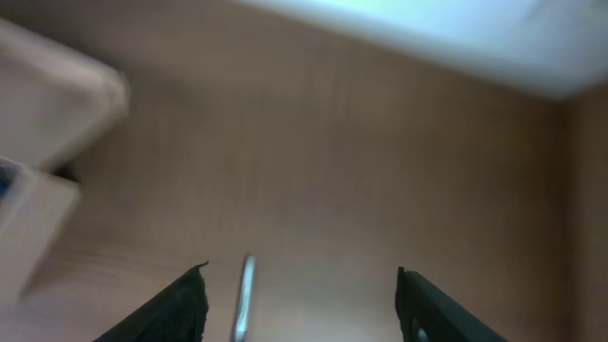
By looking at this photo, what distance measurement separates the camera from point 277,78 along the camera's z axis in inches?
17.55

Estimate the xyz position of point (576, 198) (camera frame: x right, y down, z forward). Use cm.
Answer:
(45.2, 4.5, 53.0)

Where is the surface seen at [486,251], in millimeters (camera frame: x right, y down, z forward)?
(269, 118, 475)

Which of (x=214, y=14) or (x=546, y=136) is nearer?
(x=214, y=14)

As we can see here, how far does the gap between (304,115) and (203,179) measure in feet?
0.52

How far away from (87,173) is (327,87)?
0.32 m

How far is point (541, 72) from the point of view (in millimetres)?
558

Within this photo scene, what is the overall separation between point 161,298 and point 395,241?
41.0 cm

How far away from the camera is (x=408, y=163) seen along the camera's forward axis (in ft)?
1.54

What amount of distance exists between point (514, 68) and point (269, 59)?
42.2cm

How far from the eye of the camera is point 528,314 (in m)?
0.47

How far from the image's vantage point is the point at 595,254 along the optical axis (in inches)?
19.80

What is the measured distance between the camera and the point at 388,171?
0.46 meters

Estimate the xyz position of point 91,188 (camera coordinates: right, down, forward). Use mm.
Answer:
(-247, 20, 371)

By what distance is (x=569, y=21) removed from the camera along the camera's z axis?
0.44m

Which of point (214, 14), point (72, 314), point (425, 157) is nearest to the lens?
point (72, 314)

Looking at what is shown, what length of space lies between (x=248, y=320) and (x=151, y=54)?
355 millimetres

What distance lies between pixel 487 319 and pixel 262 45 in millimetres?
502

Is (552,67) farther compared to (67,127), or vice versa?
(552,67)

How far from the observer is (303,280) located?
16.07 inches

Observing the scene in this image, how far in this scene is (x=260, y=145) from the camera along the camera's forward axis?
0.42m

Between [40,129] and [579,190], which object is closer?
[40,129]

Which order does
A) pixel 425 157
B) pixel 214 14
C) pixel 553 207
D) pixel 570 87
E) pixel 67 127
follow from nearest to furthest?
pixel 67 127
pixel 214 14
pixel 425 157
pixel 553 207
pixel 570 87
